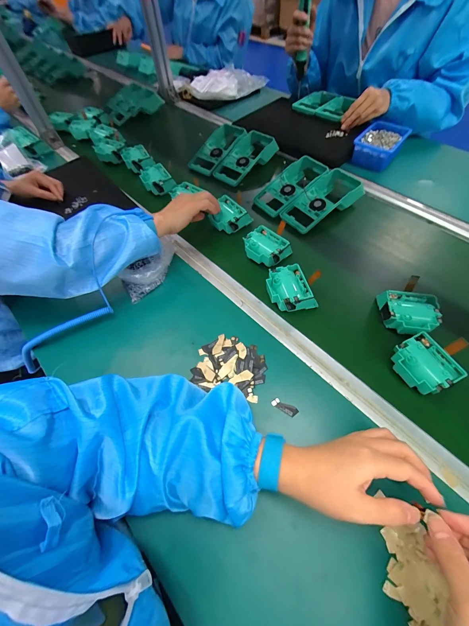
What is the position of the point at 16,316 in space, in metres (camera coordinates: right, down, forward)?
(-0.417, 0.006, 0.509)

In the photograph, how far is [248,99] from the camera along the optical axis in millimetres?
1009

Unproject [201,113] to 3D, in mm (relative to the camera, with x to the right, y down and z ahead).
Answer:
(-114, -695, 924)

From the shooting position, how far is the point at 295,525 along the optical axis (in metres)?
0.303

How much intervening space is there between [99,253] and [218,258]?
0.235 m

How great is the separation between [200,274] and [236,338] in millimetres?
154

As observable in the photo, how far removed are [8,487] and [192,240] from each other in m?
0.495

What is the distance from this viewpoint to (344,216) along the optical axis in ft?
1.952

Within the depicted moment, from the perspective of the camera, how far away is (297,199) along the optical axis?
0.603 metres

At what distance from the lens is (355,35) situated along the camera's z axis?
2.597ft

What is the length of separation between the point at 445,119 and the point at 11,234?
1058 millimetres

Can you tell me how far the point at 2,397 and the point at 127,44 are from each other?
6.018 feet

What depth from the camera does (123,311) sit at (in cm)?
47.7

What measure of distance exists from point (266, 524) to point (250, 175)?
733 millimetres

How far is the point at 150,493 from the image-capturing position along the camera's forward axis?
0.272 m

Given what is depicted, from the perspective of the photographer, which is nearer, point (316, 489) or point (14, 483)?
point (14, 483)

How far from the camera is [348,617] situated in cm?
26.8

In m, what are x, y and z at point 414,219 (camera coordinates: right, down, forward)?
(0.396, -0.205, 0.585)

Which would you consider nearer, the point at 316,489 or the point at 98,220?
the point at 316,489

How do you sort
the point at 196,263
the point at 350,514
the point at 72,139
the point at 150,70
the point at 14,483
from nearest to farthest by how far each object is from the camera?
the point at 14,483 < the point at 350,514 < the point at 196,263 < the point at 72,139 < the point at 150,70

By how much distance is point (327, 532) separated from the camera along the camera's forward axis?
297 millimetres

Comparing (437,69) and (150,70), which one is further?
(150,70)

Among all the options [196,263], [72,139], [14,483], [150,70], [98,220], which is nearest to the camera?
[14,483]
